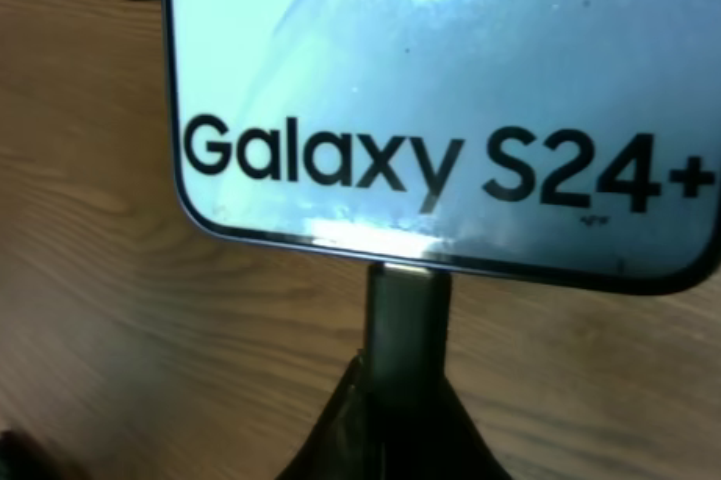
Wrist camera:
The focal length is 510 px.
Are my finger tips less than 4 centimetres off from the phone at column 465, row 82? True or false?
false

